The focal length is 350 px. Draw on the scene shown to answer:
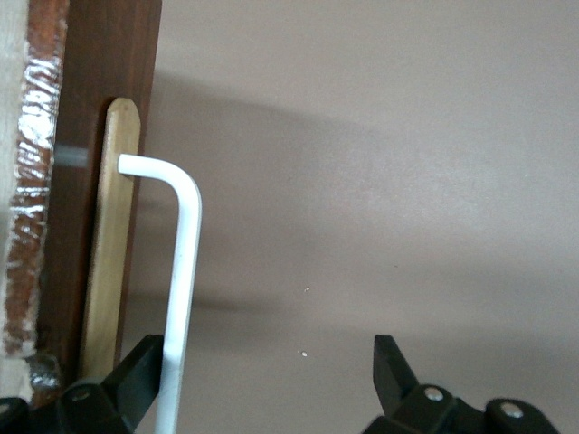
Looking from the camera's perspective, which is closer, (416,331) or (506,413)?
(506,413)

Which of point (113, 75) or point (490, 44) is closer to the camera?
point (113, 75)

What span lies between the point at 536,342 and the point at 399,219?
6.41 inches

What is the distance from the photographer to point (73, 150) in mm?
110

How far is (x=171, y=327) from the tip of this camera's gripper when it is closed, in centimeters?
5.2

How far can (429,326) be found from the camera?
29.4cm

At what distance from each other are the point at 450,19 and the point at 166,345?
1.040 feet

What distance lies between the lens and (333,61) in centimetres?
28.1

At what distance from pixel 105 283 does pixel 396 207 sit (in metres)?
0.225

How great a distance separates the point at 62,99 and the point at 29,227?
38 millimetres

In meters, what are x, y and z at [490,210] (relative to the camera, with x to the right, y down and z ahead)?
(0.167, -0.009, 0.294)

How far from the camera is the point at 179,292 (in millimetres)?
131

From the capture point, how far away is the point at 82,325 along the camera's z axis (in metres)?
0.127

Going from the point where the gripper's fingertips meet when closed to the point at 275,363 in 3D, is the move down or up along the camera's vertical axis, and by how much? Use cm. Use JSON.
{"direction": "down", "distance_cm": 5.5}

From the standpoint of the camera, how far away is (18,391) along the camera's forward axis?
0.367ft

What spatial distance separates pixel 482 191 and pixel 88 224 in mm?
289

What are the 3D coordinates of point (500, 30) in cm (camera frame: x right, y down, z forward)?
(17.3, -15.8, 28.8)

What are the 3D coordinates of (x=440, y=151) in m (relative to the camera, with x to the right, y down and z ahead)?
(0.122, -0.058, 0.289)

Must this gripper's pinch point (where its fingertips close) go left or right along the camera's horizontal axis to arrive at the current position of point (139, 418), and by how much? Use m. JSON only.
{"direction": "left", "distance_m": 0.045}

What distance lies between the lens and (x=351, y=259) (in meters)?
0.288

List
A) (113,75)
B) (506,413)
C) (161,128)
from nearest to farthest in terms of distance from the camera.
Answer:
(506,413) → (113,75) → (161,128)

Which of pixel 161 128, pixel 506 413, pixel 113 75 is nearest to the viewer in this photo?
pixel 506 413

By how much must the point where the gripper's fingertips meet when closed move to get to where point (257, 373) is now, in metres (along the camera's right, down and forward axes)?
(-0.018, 0.063, 0.123)

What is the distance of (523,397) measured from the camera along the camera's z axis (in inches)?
11.88

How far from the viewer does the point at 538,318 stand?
30.0 cm

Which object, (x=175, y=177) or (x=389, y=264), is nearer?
(x=175, y=177)

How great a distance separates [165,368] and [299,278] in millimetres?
161
